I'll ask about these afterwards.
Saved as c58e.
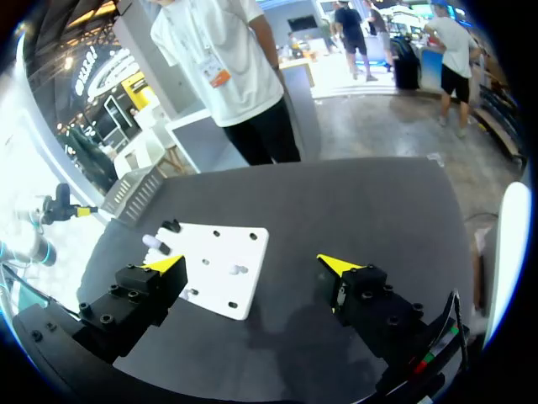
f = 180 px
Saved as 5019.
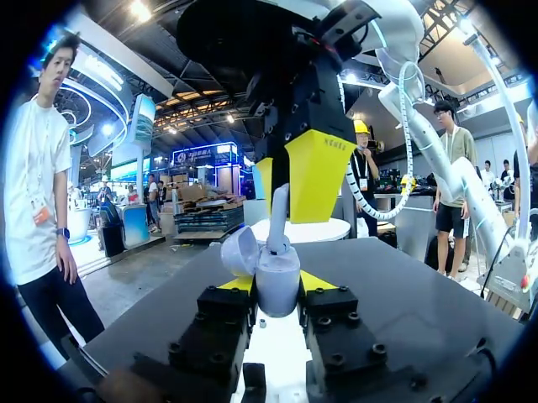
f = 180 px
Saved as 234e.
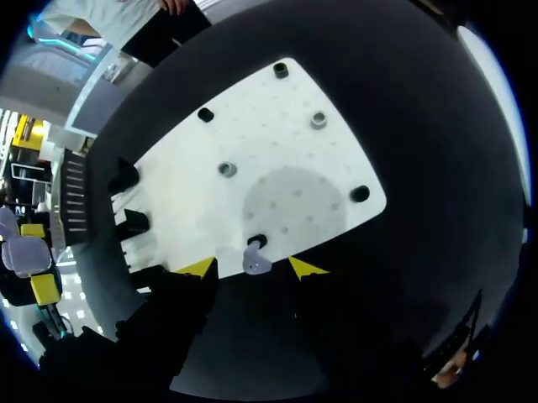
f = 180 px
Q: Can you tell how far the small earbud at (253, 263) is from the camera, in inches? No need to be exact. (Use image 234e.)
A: Roughly 4 inches from the viewpoint.
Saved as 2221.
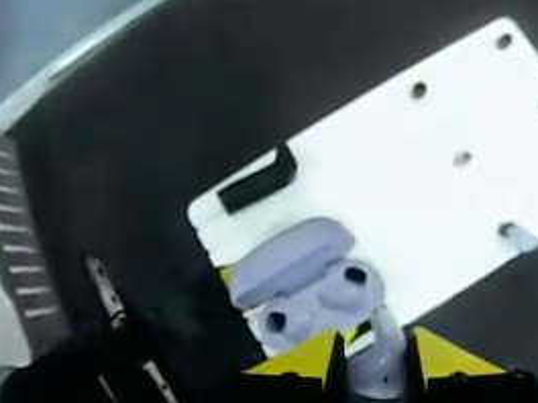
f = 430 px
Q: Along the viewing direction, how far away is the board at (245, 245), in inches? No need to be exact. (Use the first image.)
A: Roughly 12 inches.
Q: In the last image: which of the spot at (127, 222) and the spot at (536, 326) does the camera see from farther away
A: I'd go with the spot at (127, 222).
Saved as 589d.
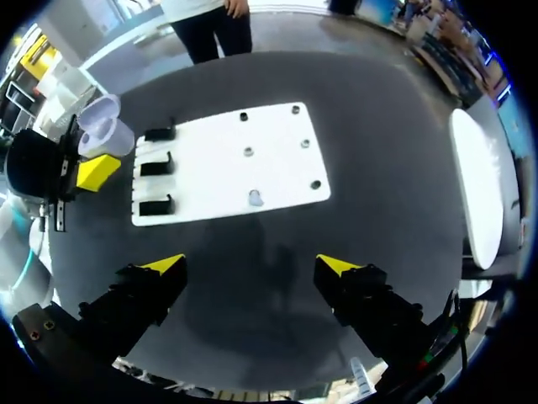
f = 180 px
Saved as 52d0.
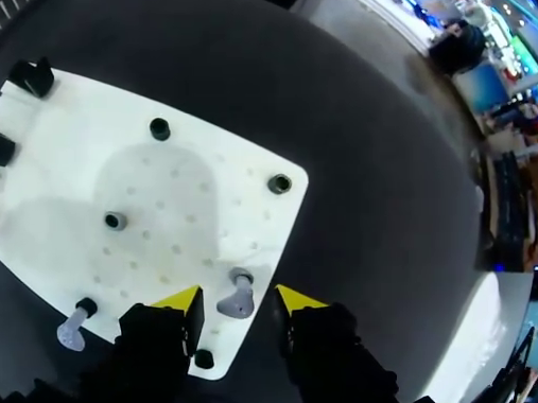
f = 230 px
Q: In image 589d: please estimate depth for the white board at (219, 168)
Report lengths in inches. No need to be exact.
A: Somewhere near 9 inches.
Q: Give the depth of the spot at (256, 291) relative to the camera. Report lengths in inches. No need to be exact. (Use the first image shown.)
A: About 10 inches.
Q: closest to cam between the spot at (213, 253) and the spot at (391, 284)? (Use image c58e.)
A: It's the spot at (391, 284).
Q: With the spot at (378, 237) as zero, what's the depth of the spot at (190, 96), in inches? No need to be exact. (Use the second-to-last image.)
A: 3 inches, approximately.
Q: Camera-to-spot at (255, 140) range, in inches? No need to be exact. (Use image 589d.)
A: Estimated at 9 inches.
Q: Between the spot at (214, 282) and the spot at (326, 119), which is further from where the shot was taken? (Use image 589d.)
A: The spot at (326, 119), by depth.
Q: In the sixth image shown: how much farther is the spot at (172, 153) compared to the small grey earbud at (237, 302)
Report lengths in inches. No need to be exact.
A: Roughly 1 inch farther from the camera.
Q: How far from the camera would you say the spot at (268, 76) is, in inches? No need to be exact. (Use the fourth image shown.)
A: Estimated at 13 inches.
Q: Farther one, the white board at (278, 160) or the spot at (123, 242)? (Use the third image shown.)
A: The spot at (123, 242), I'd say.
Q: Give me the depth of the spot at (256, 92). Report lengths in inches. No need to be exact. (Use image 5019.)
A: It's about 4 inches away.
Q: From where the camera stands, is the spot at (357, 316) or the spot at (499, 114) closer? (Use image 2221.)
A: The spot at (357, 316) is closest.
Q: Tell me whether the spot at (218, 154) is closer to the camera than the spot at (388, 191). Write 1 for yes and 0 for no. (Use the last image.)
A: 1
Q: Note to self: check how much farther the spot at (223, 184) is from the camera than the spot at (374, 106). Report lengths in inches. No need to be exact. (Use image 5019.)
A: About 55 inches.
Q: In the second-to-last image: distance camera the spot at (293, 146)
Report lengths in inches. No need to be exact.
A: Its depth is about 9 inches.
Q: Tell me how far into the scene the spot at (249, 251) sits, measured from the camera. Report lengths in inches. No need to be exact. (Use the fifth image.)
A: About 9 inches.
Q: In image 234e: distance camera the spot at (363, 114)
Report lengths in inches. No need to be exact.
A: Close to 5 inches.
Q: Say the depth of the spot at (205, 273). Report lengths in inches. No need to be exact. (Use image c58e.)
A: About 11 inches from the camera.
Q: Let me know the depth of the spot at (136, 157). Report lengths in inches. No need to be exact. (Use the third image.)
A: Approximately 8 inches.
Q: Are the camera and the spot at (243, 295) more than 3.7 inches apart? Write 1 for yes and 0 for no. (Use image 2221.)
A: 1
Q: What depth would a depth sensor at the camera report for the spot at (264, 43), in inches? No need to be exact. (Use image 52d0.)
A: Maybe 6 inches.
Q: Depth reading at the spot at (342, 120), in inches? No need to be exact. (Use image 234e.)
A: Somewhere near 5 inches.
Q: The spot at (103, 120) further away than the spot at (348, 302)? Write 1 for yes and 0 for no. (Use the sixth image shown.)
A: 0
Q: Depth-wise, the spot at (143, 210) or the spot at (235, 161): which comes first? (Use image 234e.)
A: The closer one is the spot at (235, 161).
